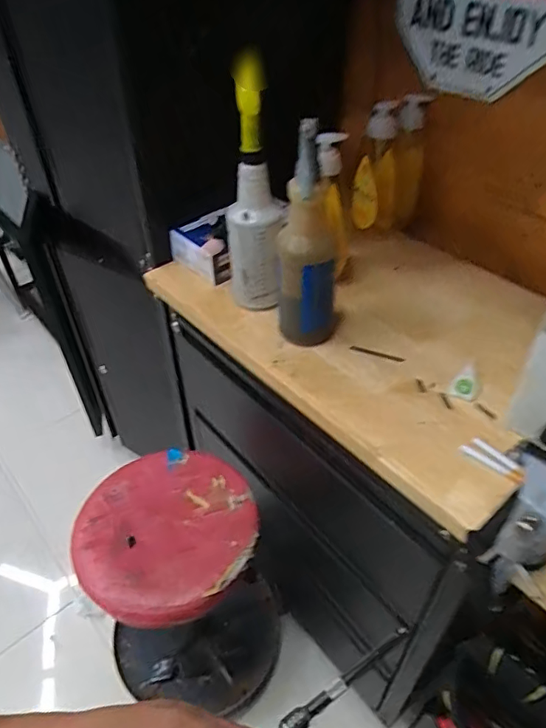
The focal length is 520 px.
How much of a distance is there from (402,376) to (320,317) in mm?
148

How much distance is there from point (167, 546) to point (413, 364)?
0.515m

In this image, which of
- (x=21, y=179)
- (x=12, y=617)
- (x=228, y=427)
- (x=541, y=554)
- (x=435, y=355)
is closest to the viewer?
(x=541, y=554)

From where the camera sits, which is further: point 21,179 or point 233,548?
point 21,179

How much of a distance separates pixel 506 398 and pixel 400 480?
19.6 cm

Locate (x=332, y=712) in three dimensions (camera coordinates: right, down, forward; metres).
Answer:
(0.148, 0.868, 1.286)

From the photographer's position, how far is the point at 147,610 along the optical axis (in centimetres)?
80.8

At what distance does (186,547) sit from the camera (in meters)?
0.878

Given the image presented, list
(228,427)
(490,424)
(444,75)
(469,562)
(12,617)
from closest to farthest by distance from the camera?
(469,562) → (490,424) → (444,75) → (228,427) → (12,617)

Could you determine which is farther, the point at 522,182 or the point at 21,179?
the point at 21,179

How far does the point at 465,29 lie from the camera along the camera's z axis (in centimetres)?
80.2

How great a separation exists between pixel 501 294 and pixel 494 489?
1.181ft

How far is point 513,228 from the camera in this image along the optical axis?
0.907 metres

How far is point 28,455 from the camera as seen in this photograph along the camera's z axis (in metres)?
1.967

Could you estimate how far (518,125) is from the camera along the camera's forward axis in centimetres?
82.7

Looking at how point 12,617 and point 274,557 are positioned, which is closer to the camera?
point 274,557

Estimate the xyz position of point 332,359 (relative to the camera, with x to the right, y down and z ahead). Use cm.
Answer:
(8.6, -0.6, 74.8)

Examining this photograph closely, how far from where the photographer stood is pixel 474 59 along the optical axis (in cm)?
81.7

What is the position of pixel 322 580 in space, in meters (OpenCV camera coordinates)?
(0.123, 0.537, 1.277)

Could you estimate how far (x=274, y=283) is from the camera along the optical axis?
0.801m

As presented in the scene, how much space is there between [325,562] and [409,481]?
2.454ft

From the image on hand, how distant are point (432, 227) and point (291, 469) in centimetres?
57.3

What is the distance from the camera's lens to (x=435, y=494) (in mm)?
595
